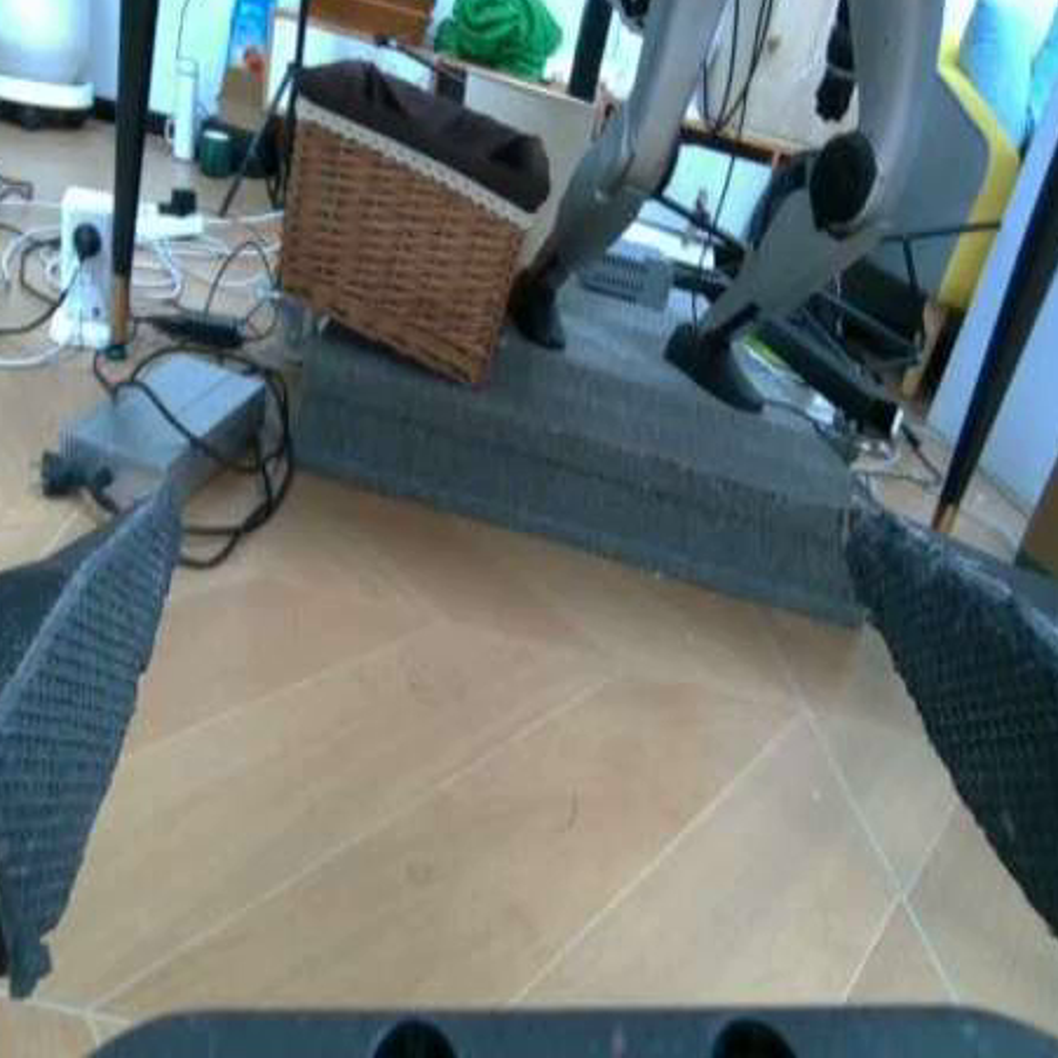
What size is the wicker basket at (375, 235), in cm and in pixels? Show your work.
Physical size ≈ 28.6 cm
Edge pixels: (289, 192), (505, 300)
Apparent size = √((505 − 289)² + (300 − 192)²) = 241 px
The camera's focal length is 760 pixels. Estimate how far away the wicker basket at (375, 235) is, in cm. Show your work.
Depth = focal length × physical size / apparent size = 760 × 28.6 / 241 = 90.2 cm
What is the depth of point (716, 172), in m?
2.270
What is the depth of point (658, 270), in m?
1.569
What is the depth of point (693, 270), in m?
1.884
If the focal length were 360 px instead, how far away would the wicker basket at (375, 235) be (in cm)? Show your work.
Depth = focal length × physical size / apparent size = 360 × 28.6 / 241 = 42.7 cm
